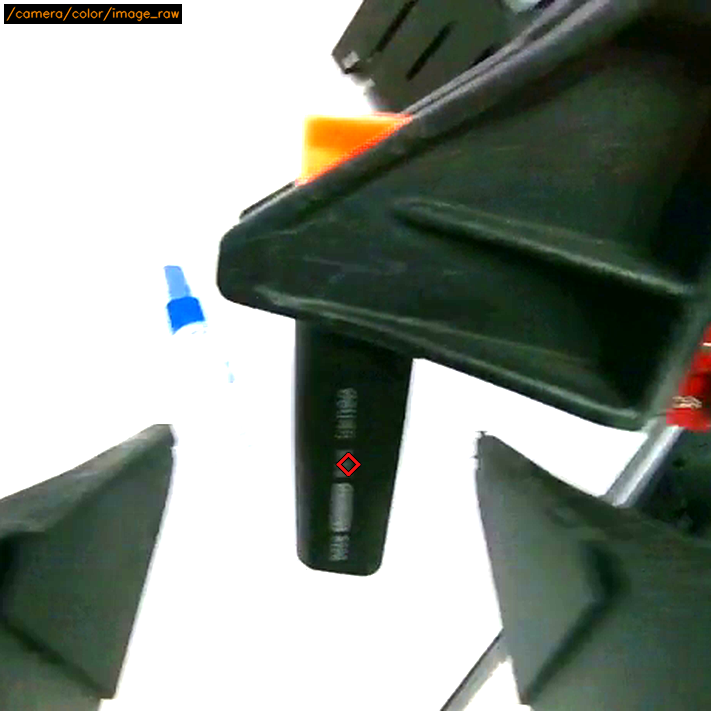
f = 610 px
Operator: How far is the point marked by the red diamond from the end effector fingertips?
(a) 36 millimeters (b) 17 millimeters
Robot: b
